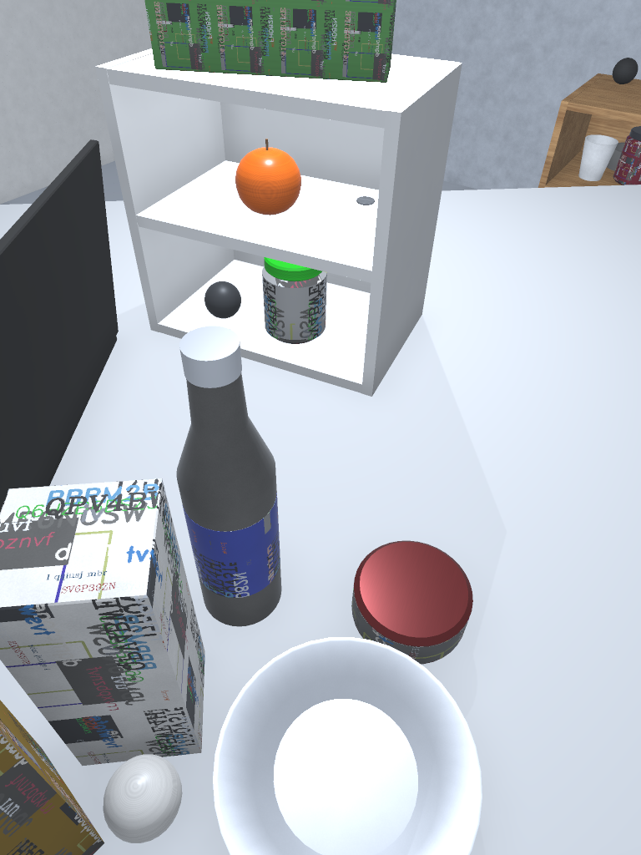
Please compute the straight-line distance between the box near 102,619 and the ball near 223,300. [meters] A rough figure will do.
As the crow flies, the box near 102,619 to the ball near 223,300 is 0.48 metres.
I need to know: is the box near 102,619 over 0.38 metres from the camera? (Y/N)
N
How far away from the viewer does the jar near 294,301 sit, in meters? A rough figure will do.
In camera coordinates, the jar near 294,301 has a depth of 0.63 metres.
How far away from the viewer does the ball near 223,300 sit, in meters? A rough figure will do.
Looking through the camera, the ball near 223,300 is about 0.68 metres away.
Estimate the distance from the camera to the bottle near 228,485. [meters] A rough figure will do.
The camera sees the bottle near 228,485 at a depth of 0.33 metres.
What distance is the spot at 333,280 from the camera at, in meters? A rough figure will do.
The estimated depth of the spot at 333,280 from the camera is 0.77 metres.
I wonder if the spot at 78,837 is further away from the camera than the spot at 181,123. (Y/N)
N
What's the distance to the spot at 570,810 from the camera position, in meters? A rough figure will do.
The spot at 570,810 appears at a camera distance of 0.35 metres.
